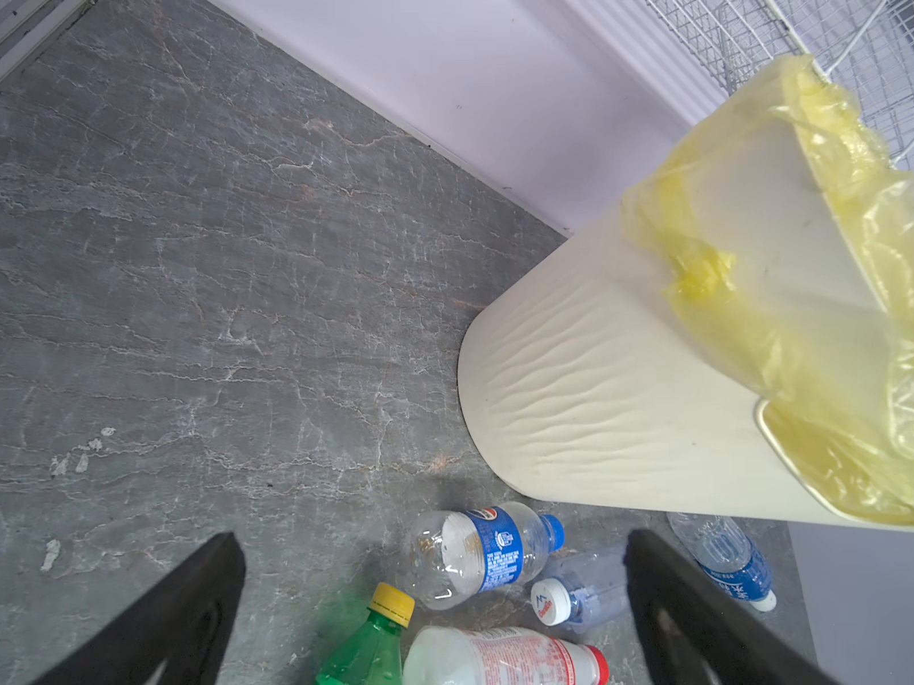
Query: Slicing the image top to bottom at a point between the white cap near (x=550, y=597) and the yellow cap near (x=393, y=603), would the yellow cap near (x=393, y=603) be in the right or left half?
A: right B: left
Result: B
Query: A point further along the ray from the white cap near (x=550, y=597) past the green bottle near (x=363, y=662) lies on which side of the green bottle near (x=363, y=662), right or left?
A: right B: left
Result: B
